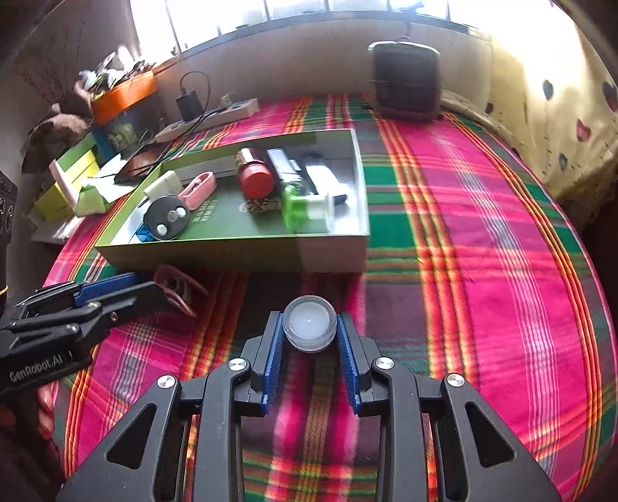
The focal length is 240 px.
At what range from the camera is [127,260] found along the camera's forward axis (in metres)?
0.167

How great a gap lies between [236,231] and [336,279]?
0.092 m

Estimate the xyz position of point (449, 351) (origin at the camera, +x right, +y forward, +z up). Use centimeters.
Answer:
(7.7, 10.6, -5.1)

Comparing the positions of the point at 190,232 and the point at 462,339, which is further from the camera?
the point at 190,232

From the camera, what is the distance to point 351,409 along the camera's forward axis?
0.324ft

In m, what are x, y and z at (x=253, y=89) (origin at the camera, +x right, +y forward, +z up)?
(-0.136, 0.479, 0.432)

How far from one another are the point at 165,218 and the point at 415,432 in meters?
0.225

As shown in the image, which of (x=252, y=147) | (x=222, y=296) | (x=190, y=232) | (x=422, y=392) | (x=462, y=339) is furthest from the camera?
(x=252, y=147)

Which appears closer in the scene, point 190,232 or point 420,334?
point 420,334

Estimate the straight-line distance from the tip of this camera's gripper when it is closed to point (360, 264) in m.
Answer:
0.046

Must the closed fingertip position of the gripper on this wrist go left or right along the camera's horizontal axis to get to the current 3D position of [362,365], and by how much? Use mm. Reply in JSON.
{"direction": "right", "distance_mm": 17}

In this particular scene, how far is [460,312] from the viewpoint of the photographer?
0.388 ft

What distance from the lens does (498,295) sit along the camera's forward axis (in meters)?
0.118

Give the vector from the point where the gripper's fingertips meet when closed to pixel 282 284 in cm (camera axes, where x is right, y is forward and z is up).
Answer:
(-1.7, 2.1, 2.0)

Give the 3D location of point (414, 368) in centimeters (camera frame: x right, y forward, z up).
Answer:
(5.6, 10.5, -5.7)

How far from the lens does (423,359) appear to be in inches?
4.22

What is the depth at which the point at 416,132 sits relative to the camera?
27.3cm

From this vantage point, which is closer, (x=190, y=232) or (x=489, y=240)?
(x=489, y=240)

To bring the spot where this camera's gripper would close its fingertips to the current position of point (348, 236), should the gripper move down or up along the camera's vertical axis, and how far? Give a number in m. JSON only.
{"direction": "up", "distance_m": 0.048}

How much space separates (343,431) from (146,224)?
211 millimetres

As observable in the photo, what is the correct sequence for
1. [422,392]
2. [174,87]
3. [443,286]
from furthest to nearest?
[174,87] > [443,286] > [422,392]

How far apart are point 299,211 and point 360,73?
0.482 metres

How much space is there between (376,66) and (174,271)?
1.228 ft

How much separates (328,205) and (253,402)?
12.1cm

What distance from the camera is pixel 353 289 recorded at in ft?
0.463

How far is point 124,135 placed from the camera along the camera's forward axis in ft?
1.464

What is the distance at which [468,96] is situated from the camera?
36.4cm
